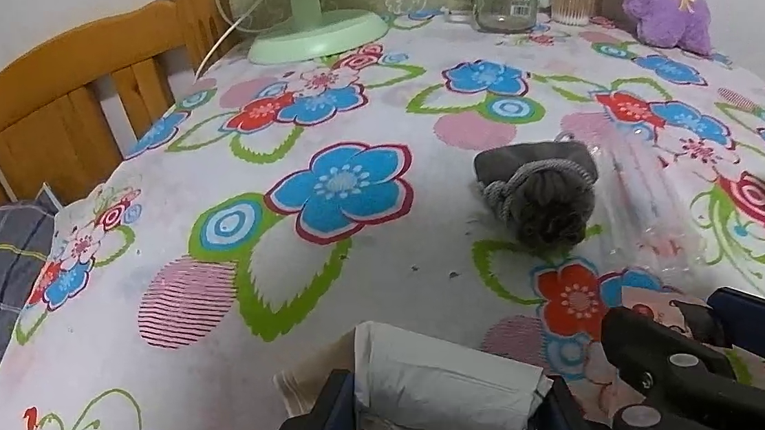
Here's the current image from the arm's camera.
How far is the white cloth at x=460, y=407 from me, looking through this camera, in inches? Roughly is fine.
Roughly 4 in from the viewpoint.
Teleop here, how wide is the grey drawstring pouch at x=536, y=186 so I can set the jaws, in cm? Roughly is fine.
Around 5 cm across.
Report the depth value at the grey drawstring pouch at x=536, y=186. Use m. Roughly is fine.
The camera is 0.16 m from the grey drawstring pouch at x=536, y=186.
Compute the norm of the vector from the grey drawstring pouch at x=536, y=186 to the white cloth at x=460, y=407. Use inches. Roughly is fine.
Looks like 4 in.
